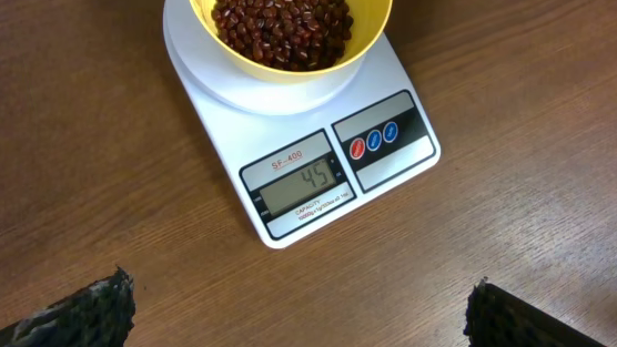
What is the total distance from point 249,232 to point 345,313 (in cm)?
9.2

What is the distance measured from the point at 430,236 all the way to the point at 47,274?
0.896 ft

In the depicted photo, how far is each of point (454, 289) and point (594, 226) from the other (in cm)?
14.3

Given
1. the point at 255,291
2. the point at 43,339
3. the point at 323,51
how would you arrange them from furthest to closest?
the point at 255,291 > the point at 323,51 > the point at 43,339

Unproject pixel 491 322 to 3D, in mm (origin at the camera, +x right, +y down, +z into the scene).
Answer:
(45, 37, 88)

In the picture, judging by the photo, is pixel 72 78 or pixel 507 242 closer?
pixel 72 78

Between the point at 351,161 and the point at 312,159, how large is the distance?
0.029 meters

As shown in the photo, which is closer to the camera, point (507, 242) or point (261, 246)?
point (261, 246)

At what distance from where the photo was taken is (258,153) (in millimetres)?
247

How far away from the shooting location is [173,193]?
0.256 metres

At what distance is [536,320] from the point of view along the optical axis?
0.073m

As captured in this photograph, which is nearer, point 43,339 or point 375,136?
point 43,339

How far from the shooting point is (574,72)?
328 mm

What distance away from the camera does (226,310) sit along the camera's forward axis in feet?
0.823

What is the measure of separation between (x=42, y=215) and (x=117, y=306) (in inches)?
7.96

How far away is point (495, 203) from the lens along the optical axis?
0.972ft

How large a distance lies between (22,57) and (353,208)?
0.260 meters

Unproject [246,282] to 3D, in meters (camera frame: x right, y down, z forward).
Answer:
(-0.044, 0.077, 0.256)

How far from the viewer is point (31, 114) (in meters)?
0.248

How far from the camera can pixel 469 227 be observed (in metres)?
0.290

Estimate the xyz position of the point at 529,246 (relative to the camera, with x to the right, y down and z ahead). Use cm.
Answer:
(18.3, 6.0, 29.6)

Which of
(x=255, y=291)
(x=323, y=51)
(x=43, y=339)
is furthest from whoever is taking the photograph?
(x=255, y=291)

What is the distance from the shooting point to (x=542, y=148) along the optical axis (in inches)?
12.24
